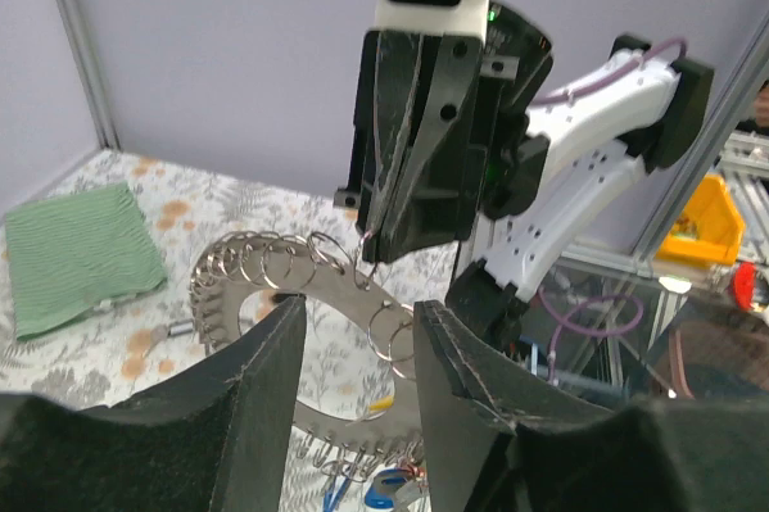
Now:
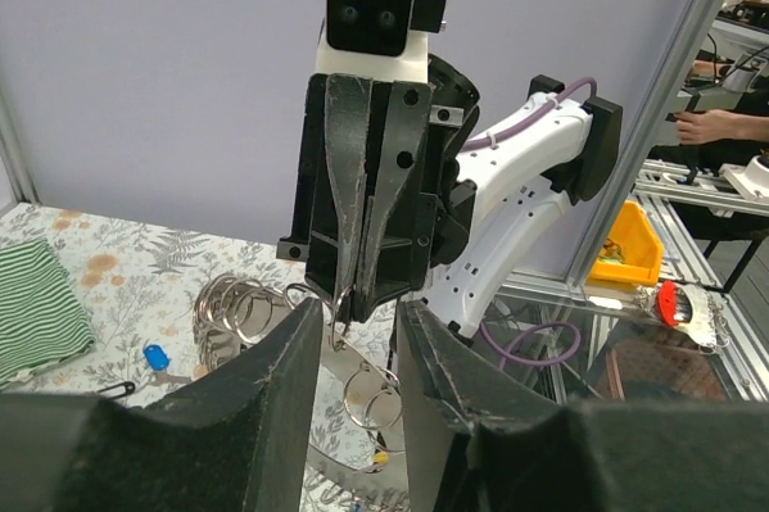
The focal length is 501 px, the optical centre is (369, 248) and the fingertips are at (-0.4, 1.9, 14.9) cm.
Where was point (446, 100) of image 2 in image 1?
[513, 52]
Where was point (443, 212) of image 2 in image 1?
[510, 166]
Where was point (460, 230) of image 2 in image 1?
[528, 185]
